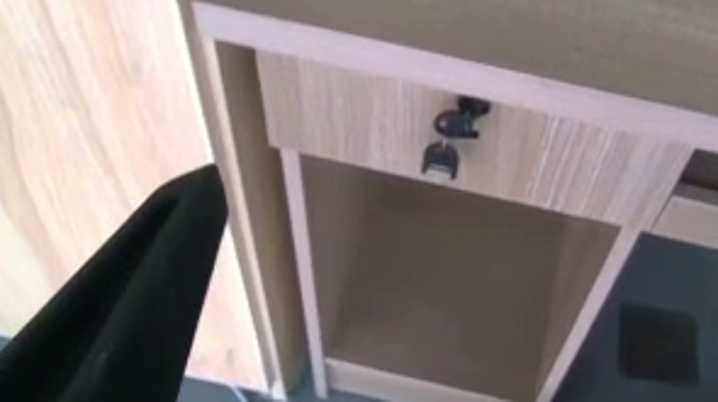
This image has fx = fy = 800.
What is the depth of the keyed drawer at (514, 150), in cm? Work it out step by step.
True size ~ 28.9 cm
Edges: (265, 95), (671, 185)
Size in the image = sqrt((671 - 265)**2 + (185 - 95)**2) = 416 px
Depth = focal length * true size / size in the image = 800 * 28.9 / 416 = 55.6 cm
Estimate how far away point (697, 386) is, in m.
1.171
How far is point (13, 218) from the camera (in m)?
0.762
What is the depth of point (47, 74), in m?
0.573
